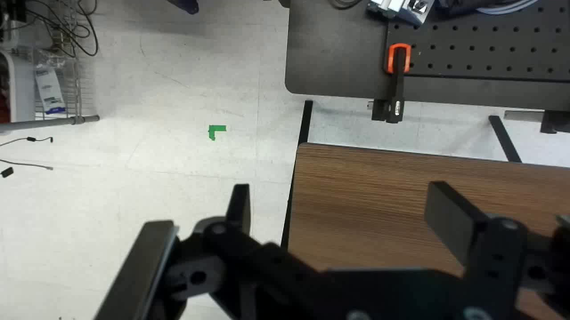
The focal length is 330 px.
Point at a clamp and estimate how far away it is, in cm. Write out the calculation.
Position in the image: (386, 109)
Edge pixels: (386, 121), (396, 43)
Apparent span = √((396 - 386)² + (121 - 43)²) = 79 px
True span ≈ 10.9 cm
Distance = focal length · true span / apparent span = 330 · 10.9 / 79 = 45.5 cm
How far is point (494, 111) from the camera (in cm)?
115.1
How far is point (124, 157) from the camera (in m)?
1.456
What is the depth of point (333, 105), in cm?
123.8
